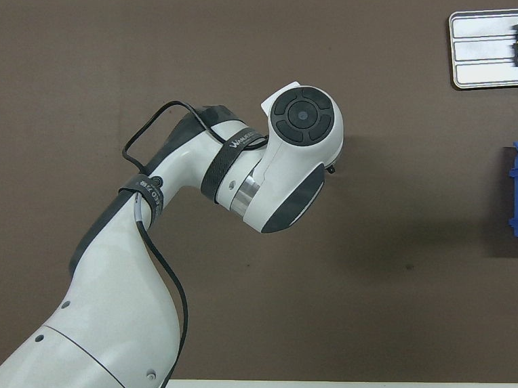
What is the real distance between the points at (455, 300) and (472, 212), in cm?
16.2
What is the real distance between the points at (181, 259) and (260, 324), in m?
0.185
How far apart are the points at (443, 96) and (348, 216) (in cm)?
28.6
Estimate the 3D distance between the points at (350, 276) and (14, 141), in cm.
66.2
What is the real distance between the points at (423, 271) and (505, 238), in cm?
16.1
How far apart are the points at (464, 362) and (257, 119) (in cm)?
57.1
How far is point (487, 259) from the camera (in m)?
0.842
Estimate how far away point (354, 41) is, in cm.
87.5
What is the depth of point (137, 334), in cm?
37.3
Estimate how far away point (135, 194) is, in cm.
46.6
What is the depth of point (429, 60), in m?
0.875
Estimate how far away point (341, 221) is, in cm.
84.5
